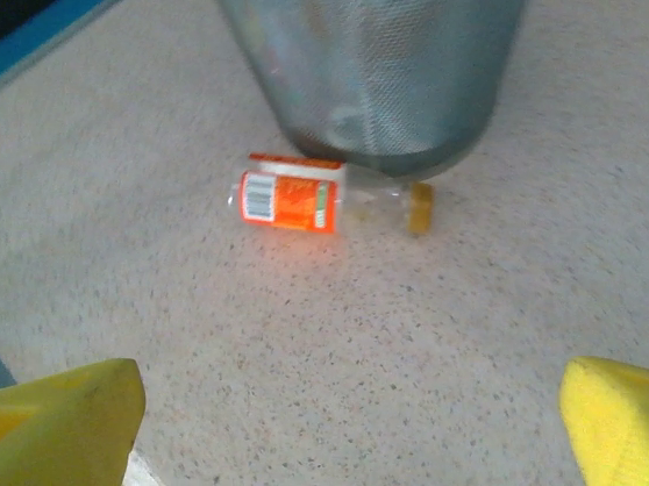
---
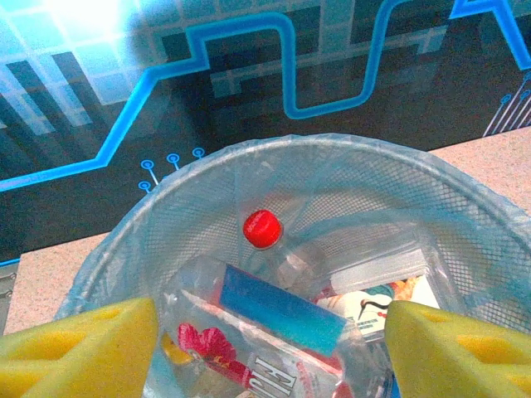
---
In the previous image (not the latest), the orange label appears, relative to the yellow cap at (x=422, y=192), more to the left.
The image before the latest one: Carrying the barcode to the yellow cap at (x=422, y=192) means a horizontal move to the right in the frame.
